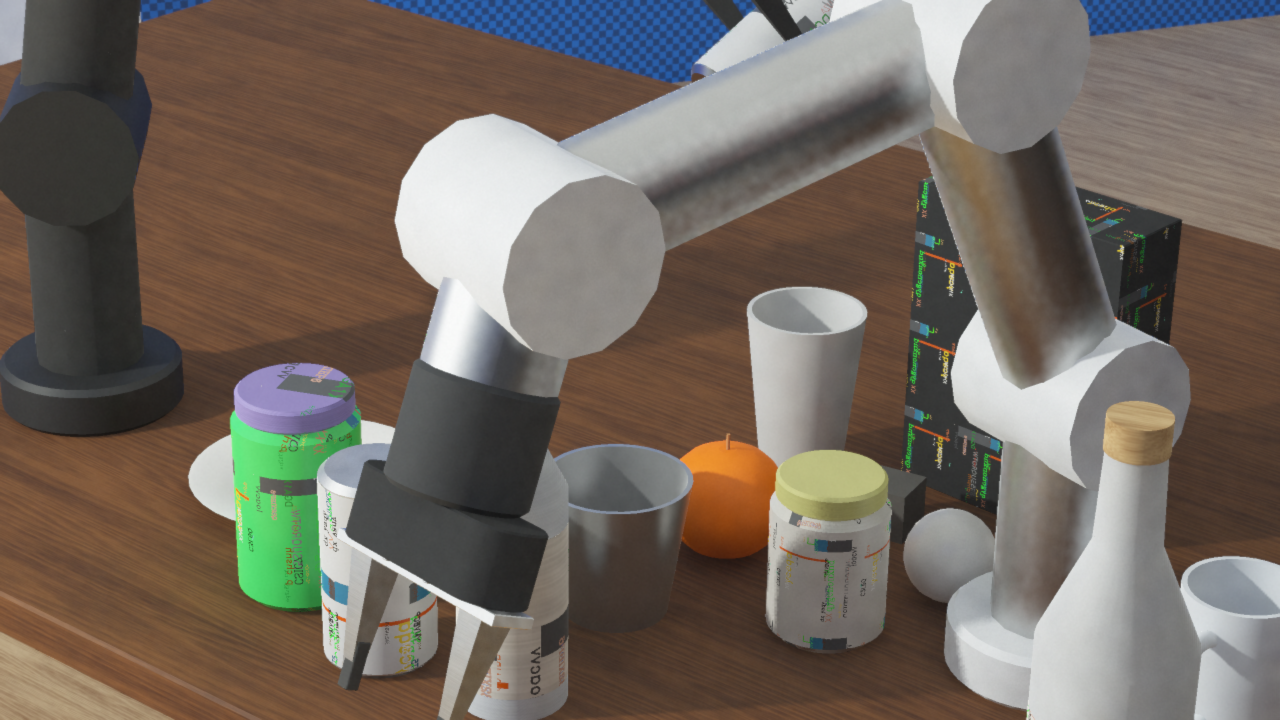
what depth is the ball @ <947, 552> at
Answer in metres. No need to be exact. ~1.6m
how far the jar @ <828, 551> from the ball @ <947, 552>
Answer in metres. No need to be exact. ~0.1m
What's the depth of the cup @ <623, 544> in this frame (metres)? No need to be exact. ~1.6m
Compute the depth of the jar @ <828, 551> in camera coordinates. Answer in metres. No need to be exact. ~1.6m
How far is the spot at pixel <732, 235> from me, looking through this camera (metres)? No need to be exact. ~2.2m
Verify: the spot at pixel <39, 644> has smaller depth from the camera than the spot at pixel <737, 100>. no
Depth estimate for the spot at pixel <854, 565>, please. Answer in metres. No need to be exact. ~1.6m
